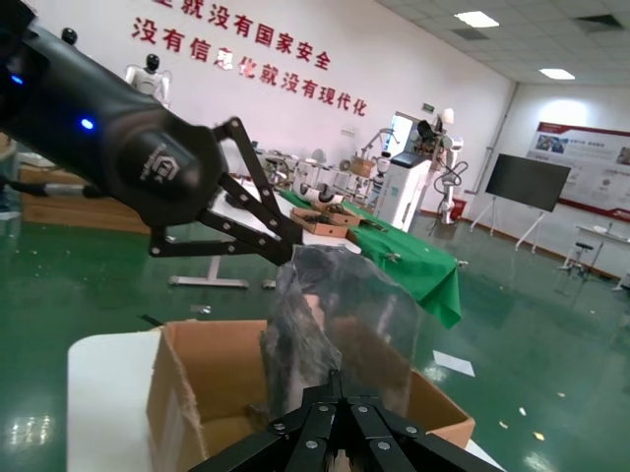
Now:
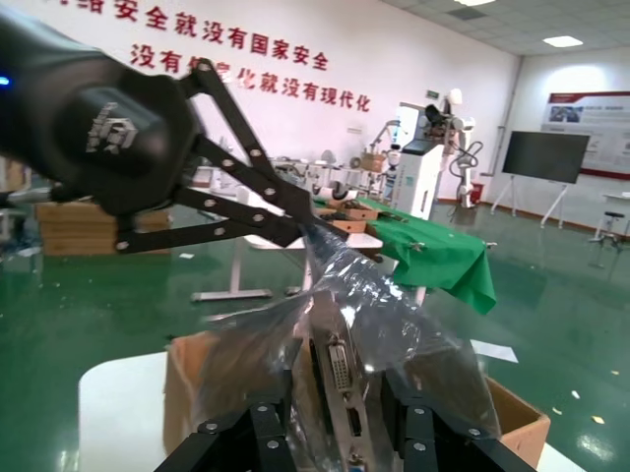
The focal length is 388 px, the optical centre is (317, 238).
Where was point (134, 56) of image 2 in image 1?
[136, 29]
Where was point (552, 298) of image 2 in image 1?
[516, 319]
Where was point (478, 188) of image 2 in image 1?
[461, 204]
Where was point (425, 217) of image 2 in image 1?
[405, 229]
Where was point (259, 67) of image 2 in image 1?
[261, 58]
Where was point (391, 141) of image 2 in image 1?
[382, 148]
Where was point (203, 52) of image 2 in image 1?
[206, 36]
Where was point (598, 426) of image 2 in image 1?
[538, 442]
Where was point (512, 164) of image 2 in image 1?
[495, 186]
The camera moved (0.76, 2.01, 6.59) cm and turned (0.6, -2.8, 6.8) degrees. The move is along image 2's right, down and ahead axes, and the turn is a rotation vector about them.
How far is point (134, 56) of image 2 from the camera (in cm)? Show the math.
Match in image 1: (136, 29)
Lens distortion: small
Corrected for the turn = (136, 29) rotated by (-0.6, 2.8, -6.8) degrees = (137, 60)
Parallax in y = 60 - 56 = 4 px, too small to triangulate
Estimated depth ≈ 538.6 cm
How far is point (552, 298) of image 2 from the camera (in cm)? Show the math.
Match in image 1: (516, 319)
Lens distortion: small
Corrected for the turn = (516, 319) rotated by (-0.6, 2.8, -6.8) degrees = (550, 300)
Parallax in x = 550 - 552 = -2 px, too small to triangulate
Estimated depth ≈ 334.3 cm
